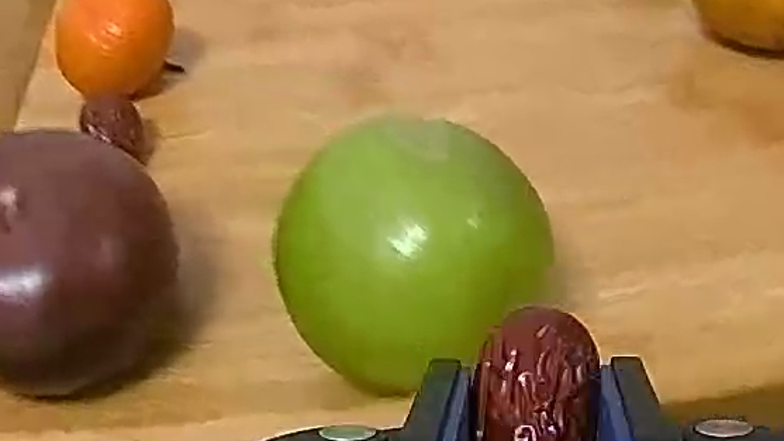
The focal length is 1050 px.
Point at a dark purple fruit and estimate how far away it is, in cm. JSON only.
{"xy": [47, 261], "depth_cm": 20.8}
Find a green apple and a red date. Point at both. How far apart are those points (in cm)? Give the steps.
Green apple: at (413, 251), depth ≈ 20.3 cm
Red date: at (535, 423), depth ≈ 13.9 cm
Gap in the image plane ≈ 2.9 cm
Depth gap = 20.3 − 13.9 = 6.4 cm
Distance = √(gap in the image plane² + depth gap²) = √(2.9² + 6.4²) = 7.0 cm
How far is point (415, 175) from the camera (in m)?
0.209
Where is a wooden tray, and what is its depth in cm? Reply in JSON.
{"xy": [687, 371], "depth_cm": 21.8}
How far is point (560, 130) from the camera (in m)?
0.315
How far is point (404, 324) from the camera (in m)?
0.203
